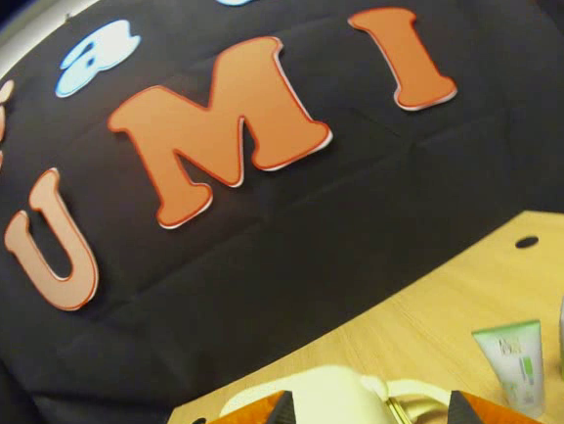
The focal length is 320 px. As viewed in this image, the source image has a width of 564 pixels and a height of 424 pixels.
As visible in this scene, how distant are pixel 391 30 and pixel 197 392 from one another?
1.006 meters

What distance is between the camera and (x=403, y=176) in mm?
582

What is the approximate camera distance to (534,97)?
0.464m

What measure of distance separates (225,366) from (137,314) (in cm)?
23.1

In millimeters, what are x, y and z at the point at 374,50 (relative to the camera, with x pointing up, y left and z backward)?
(386, -158, -548)

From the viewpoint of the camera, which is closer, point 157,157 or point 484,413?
point 484,413

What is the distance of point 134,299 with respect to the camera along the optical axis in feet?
1.922

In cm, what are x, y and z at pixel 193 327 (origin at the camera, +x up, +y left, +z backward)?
(-25.8, 19.8, -59.7)

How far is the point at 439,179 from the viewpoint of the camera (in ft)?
1.911

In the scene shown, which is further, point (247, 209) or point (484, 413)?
point (247, 209)

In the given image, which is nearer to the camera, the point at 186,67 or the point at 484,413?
the point at 484,413

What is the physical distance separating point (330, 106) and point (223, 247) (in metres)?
0.357

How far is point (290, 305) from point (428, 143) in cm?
46.6

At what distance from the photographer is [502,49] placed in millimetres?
498

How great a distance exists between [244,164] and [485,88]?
54.0 centimetres

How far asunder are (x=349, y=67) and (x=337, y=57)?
3.4cm

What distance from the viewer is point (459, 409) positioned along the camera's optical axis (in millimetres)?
94

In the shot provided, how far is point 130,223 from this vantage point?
57.0 centimetres

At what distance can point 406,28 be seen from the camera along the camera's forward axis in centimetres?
53.8

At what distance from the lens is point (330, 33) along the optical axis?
54.0 cm

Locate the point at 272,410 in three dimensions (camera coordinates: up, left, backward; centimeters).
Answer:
(-9.5, 1.0, -11.0)
